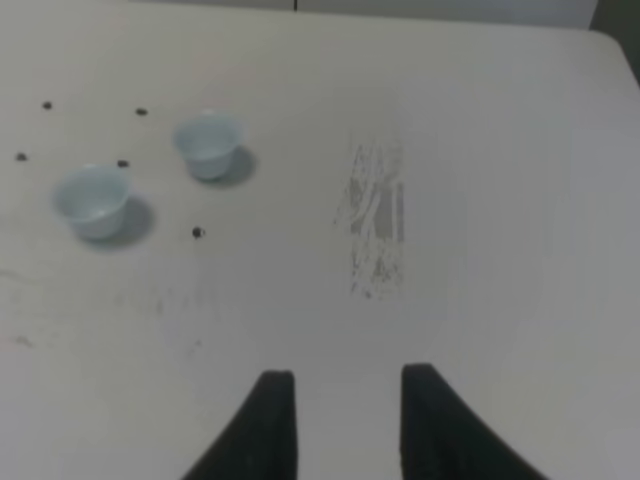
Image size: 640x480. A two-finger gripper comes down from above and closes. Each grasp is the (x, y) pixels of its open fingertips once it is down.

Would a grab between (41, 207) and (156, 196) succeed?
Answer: Yes

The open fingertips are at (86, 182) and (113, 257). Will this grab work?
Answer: Yes

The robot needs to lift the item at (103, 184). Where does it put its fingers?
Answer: [[45, 234], [150, 204]]

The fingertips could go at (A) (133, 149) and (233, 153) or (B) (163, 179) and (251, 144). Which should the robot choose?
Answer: B

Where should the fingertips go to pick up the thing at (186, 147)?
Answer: [[162, 164], [255, 155]]

